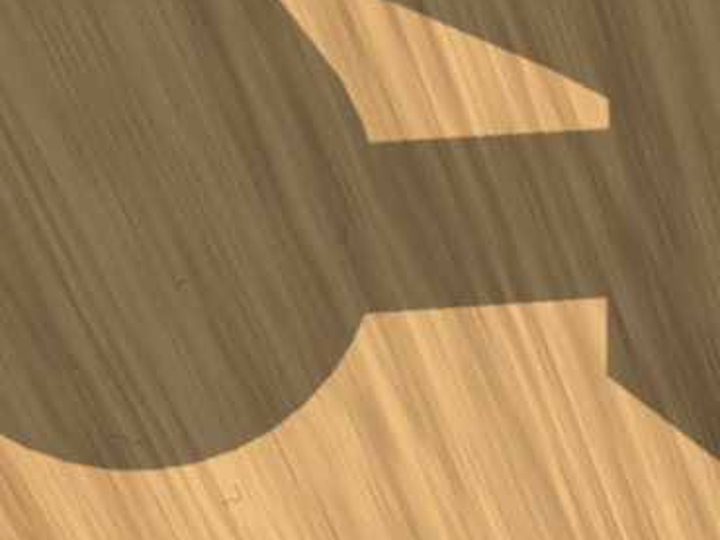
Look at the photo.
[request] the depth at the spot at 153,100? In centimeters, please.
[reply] approx. 13.8 centimeters
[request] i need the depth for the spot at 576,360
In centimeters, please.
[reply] approx. 14.5 centimeters
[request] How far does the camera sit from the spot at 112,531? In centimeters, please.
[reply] approx. 14.9 centimeters
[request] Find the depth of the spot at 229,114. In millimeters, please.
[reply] approx. 138 millimeters
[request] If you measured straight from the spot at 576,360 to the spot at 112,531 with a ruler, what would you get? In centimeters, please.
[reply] approx. 6.4 centimeters
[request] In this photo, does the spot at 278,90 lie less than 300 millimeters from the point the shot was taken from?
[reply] yes
